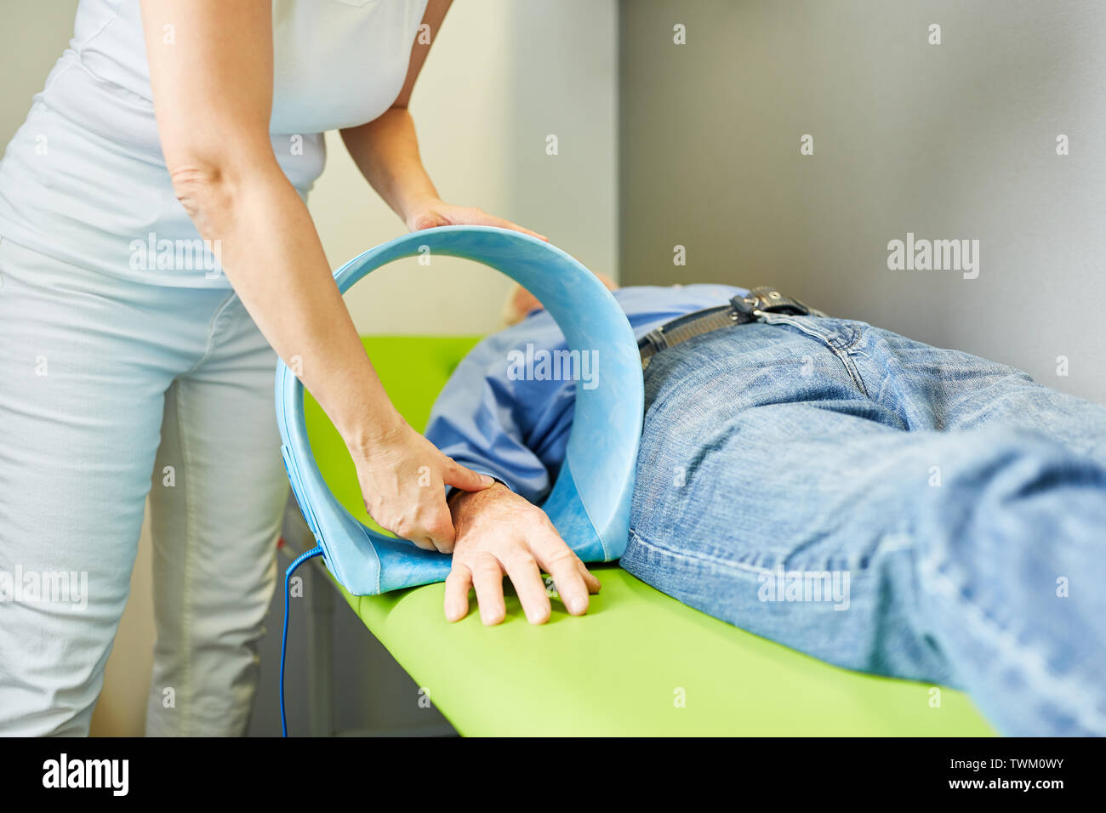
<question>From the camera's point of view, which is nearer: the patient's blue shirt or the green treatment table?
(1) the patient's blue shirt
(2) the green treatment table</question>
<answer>(2) the green treatment table</answer>
